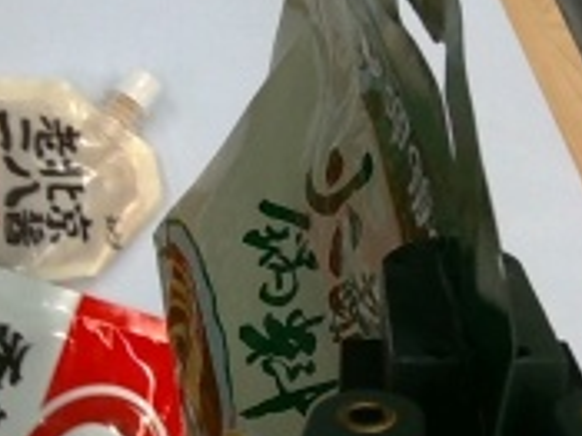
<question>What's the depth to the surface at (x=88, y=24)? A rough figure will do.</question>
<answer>The depth is 15 inches.</answer>
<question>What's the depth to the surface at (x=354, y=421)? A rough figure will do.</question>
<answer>The depth is 3 inches.</answer>
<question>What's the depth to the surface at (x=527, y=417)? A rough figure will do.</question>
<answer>The depth is 3 inches.</answer>
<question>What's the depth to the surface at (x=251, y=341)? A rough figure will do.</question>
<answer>The depth is 7 inches.</answer>
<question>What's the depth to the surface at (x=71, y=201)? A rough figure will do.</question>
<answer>The depth is 13 inches.</answer>
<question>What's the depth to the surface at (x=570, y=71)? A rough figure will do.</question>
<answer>The depth is 21 inches.</answer>
